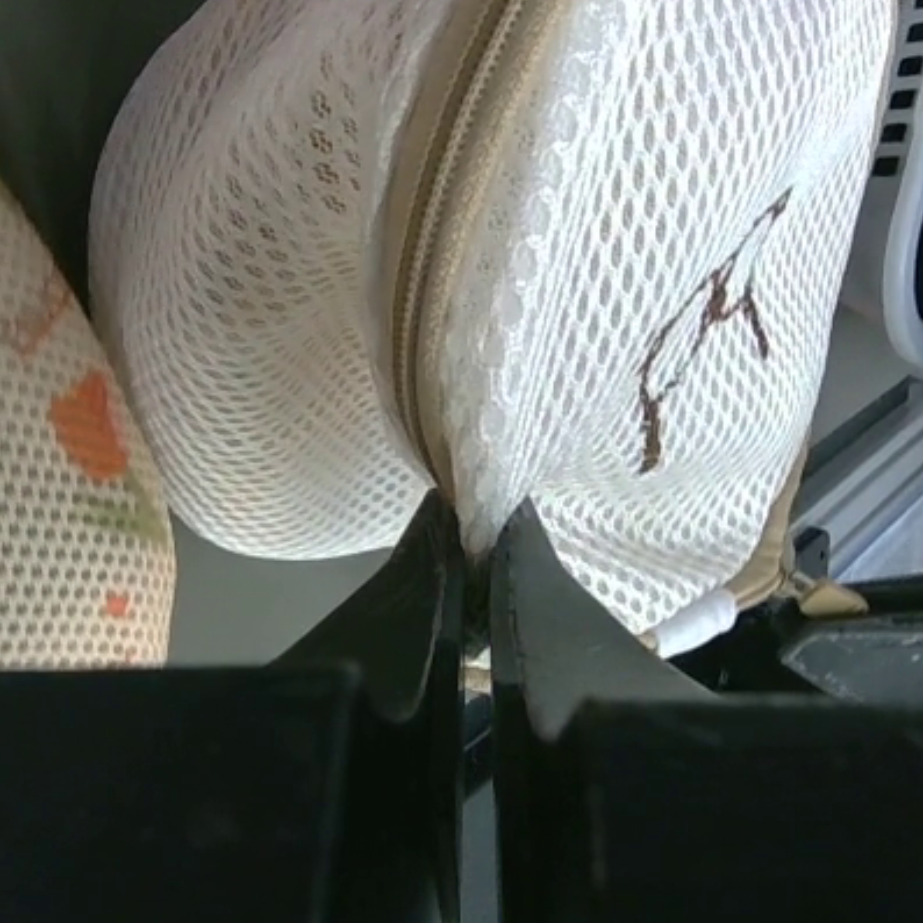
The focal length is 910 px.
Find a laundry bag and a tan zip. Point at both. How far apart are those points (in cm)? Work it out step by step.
Laundry bag: at (477, 196), depth ≈ 10.9 cm
Tan zip: at (494, 43), depth ≈ 10.6 cm
Offset across the image ≈ 1.8 cm
Depth offset = 10.9 − 10.6 = 0.3 cm
Straight-line distance = √(offset across the image² + depth offset²) = √(1.8² + 0.3²) = 1.8 cm
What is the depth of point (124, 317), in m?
0.172
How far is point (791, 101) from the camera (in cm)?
13.0
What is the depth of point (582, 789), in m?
0.035
